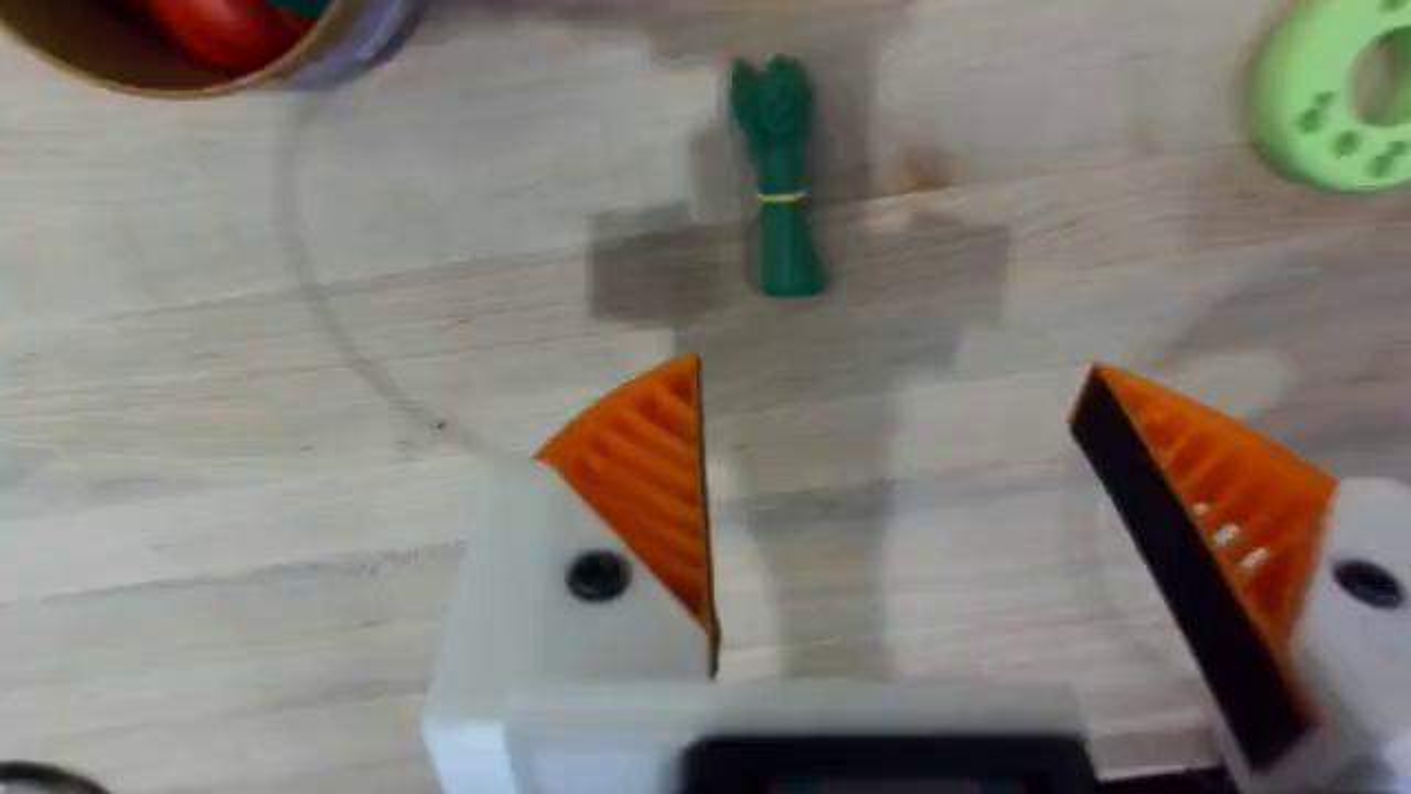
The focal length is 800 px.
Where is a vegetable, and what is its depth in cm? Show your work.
Location: (774, 179)
Edge pixels: (768, 60), (785, 296)
Size in pixels = sqrt((785 - 768)^2 + (296 - 60)^2) = 237 px
True size ≈ 9.8 cm
Depth = focal length * true size / size in pixels = 800 * 9.8 / 237 = 33.1 cm
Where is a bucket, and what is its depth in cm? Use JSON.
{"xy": [210, 34], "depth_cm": 29.9}
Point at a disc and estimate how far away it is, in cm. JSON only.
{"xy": [1334, 93], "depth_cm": 33.2}
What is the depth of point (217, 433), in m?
0.38
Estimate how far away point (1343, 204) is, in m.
0.36
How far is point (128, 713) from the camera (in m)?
0.42
